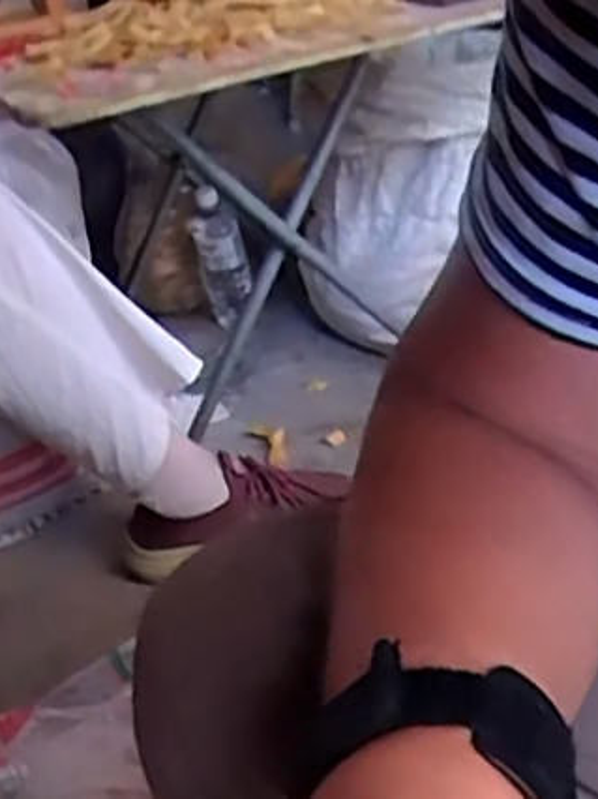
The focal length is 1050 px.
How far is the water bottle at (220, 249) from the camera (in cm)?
150.5
